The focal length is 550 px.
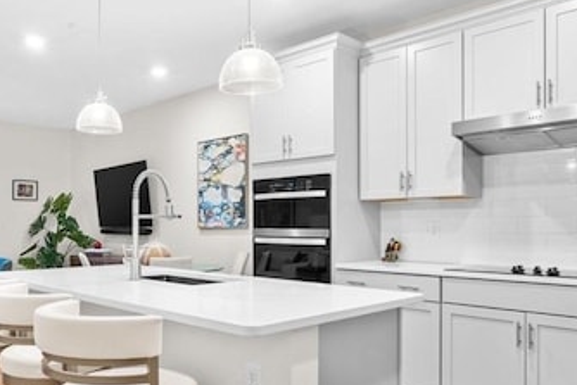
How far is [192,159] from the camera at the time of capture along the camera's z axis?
5.84 meters

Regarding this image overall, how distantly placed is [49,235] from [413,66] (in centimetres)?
514

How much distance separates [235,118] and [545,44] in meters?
2.78

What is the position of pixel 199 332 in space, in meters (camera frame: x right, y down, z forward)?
(-0.33, 0.52, 2.00)

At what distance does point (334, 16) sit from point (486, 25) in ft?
3.26

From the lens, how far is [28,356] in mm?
2043

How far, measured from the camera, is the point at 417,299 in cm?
223

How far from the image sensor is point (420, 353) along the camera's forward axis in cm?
352

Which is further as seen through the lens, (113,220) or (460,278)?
(113,220)

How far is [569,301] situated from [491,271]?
53 centimetres

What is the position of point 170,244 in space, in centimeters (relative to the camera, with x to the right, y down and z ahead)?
(-133, 58, 604)

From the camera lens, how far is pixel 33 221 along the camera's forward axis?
7.41m

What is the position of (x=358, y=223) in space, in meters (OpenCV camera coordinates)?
(0.49, 0.23, 4.14)

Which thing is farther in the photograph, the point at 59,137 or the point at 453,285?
the point at 59,137

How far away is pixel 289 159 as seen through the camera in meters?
4.24

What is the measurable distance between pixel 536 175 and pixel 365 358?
2.15 meters

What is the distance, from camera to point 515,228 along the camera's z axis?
3731mm

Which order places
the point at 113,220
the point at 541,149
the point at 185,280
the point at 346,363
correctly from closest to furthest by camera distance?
1. the point at 346,363
2. the point at 185,280
3. the point at 541,149
4. the point at 113,220

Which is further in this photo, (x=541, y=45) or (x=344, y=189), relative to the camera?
(x=344, y=189)

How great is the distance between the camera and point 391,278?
143 inches

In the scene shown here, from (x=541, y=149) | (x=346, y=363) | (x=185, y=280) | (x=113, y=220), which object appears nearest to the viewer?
(x=346, y=363)

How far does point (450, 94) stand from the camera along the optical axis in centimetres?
374

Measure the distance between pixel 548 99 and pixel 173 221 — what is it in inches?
155
